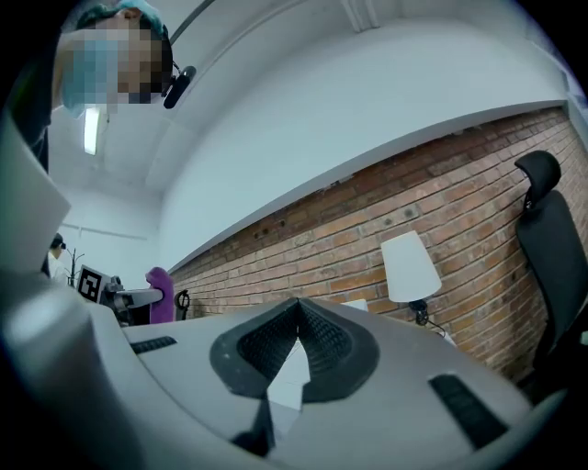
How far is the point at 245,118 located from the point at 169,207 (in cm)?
175.5

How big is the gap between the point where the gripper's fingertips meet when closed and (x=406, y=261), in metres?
0.36

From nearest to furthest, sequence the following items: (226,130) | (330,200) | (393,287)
1. (393,287)
2. (330,200)
3. (226,130)

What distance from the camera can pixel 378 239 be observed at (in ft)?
1.57

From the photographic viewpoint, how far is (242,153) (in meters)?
0.77

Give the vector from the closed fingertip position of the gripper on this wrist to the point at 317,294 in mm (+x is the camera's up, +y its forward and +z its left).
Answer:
(-217, 456, -94)

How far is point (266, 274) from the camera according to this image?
0.71 metres

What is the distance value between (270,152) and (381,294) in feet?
2.60

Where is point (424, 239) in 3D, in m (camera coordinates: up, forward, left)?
(-0.028, 0.393, -0.457)

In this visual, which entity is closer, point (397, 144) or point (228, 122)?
point (397, 144)

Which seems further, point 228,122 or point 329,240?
point 228,122

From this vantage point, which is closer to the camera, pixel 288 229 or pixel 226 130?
pixel 288 229

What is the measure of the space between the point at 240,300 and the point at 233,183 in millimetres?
724

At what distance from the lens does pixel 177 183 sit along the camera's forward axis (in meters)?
1.56

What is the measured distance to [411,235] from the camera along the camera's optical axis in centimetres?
31.8

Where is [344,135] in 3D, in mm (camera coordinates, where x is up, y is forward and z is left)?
(365, 450, -181)

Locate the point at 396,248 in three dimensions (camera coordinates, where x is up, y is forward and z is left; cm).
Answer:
(-4.7, 33.2, -27.2)

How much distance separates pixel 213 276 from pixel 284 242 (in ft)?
2.40

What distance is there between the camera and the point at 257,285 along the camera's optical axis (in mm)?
732

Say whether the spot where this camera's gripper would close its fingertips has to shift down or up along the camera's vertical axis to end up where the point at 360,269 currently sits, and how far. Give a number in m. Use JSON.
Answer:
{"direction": "down", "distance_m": 0.093}

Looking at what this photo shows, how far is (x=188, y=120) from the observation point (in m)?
1.18

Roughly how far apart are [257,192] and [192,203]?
2.888 ft

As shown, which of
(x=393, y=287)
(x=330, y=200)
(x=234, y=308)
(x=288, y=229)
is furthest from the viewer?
(x=234, y=308)

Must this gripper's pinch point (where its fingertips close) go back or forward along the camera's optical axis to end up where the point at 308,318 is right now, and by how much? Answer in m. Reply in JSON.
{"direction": "back", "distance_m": 0.019}

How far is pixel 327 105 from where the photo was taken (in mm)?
508

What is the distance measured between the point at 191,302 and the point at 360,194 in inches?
69.67

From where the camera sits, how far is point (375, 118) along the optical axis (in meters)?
0.40
